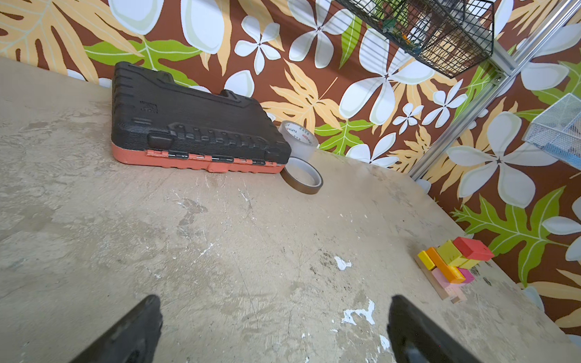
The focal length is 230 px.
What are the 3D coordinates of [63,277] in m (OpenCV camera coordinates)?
(-0.183, 0.072, 0.173)

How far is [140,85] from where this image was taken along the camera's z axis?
1.057 ft

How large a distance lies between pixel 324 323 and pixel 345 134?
525 millimetres

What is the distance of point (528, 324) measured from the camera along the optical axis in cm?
48.8

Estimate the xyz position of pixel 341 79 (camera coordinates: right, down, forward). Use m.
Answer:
(0.121, -0.233, 0.572)

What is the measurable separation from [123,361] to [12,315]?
0.530 feet

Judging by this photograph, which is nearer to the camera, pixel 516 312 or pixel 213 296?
pixel 213 296

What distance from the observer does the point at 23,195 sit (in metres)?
0.198

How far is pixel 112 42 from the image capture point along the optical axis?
376mm

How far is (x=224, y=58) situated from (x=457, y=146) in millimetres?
797

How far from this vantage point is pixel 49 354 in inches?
5.61

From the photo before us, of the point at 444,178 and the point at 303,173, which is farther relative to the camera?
the point at 444,178

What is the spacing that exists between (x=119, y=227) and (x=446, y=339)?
10.48 inches

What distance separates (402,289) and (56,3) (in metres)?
0.675

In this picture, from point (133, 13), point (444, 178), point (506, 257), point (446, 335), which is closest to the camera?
point (446, 335)

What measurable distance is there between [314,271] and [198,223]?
6.28 inches

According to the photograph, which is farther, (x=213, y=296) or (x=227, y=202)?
(x=227, y=202)

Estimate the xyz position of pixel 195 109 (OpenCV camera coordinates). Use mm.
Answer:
(-149, -105, 347)

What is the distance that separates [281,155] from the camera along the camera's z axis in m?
0.397

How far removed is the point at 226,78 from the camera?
0.478m

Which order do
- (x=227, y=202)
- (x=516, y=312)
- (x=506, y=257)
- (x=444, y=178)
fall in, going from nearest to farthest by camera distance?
(x=227, y=202)
(x=516, y=312)
(x=506, y=257)
(x=444, y=178)

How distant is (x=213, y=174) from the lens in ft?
1.147

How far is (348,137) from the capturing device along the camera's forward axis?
0.703 meters
